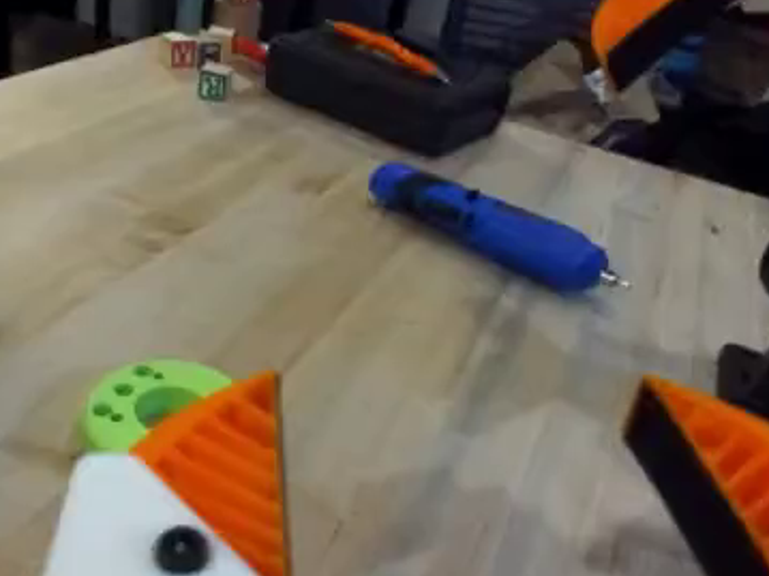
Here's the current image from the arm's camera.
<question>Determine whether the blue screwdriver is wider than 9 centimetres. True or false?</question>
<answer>false</answer>
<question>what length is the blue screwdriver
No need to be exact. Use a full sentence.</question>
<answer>The maximum extent of the blue screwdriver is roughly 23 centimetres.</answer>
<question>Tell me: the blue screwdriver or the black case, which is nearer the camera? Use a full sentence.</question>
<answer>Of the blue screwdriver and the black case, nearest the camera position is the blue screwdriver.</answer>
